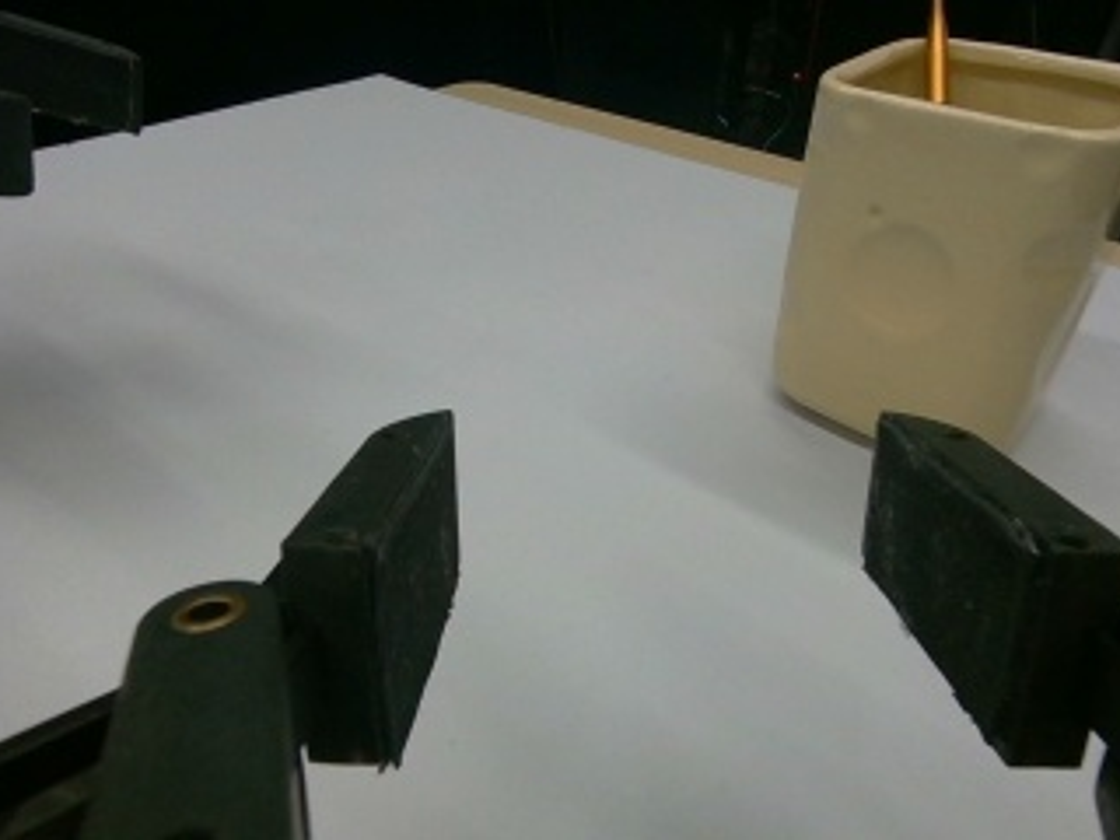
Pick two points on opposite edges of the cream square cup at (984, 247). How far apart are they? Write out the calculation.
True size ≈ 8.0 cm
Edge pixels: (794, 216), (1095, 266)
Size in pixels = √((1095 − 794)² + (266 − 216)²) = 305 px
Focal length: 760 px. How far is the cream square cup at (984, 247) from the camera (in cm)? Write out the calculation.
Distance from the camera = focal length × true size / size in pixels = 760 × 8.0 / 305 = 19.9 cm
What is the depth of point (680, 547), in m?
0.22
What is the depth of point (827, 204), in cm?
21.8
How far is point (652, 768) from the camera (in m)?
0.17
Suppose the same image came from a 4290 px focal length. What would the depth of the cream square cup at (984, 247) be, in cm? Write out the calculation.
Distance from the camera = focal length × true size / size in pixels = 4290 × 8.0 / 305 = 112.5 cm
